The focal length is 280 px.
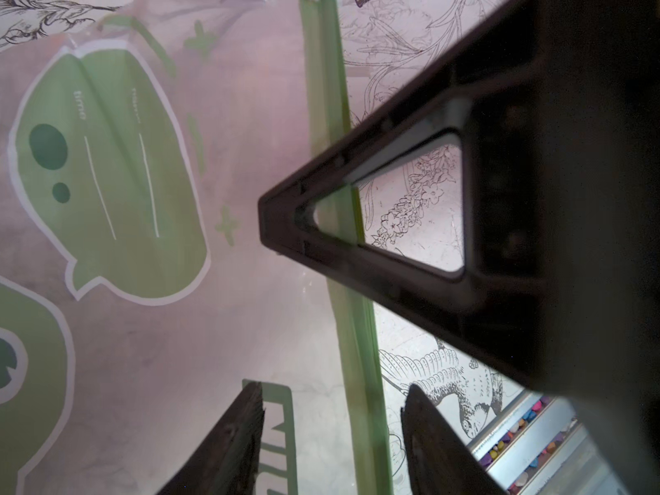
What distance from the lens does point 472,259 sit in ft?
0.197

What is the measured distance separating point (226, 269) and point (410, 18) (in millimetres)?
309

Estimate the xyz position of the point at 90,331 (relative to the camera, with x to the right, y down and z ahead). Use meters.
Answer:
(-0.168, 0.056, 0.200)

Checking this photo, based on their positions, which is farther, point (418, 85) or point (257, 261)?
point (257, 261)

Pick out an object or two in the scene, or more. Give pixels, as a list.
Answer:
- zipper strip (358, 377)

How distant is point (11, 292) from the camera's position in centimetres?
19.6

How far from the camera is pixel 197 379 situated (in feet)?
0.675

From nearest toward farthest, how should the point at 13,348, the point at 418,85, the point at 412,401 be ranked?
the point at 418,85
the point at 412,401
the point at 13,348

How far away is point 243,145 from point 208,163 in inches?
1.27

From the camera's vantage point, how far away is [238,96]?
247 mm

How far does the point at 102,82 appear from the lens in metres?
0.229

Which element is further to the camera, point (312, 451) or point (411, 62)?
point (411, 62)

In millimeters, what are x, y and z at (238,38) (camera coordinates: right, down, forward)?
(-85, -182, 256)

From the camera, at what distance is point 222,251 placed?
0.223 m

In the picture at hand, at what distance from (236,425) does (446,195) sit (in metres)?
0.250

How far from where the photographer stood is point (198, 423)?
7.93 inches

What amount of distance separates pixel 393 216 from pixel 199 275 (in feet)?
0.554

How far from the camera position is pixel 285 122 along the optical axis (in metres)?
0.250
